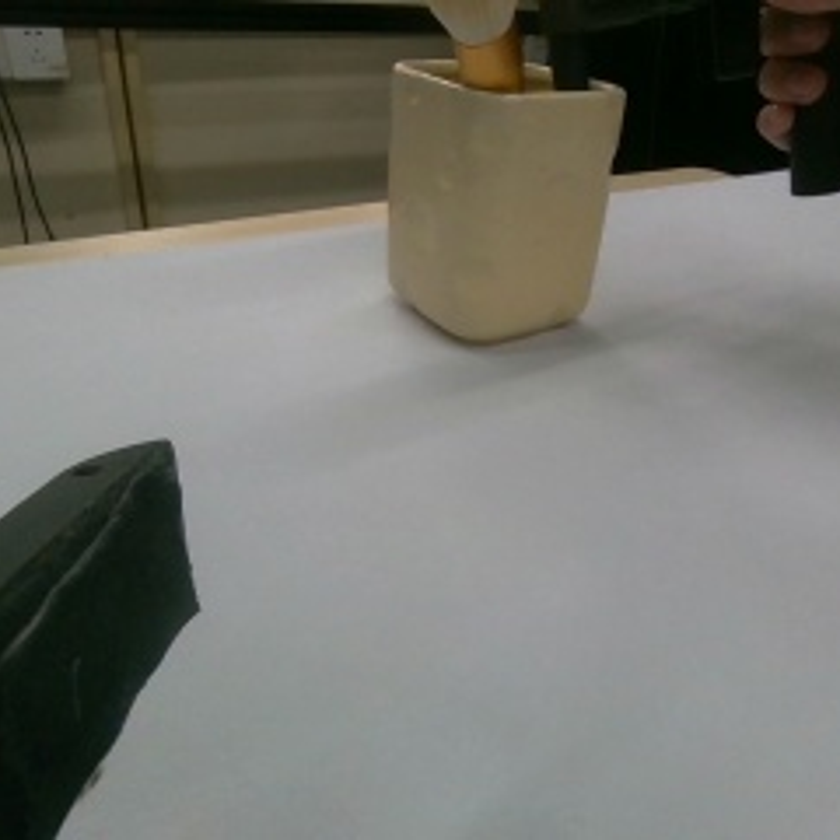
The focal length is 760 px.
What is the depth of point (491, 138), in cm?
29.4
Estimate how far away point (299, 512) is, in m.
0.242
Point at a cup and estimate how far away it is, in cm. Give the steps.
Location: (498, 194)
Edges: (496, 342), (507, 94)
Apparent size = √((507 − 496)² + (342 − 94)²) = 248 px
Actual size ≈ 10.5 cm
Depth = focal length × actual size ÷ apparent size = 760 × 10.5 ÷ 248 = 32.2 cm
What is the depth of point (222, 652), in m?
0.193
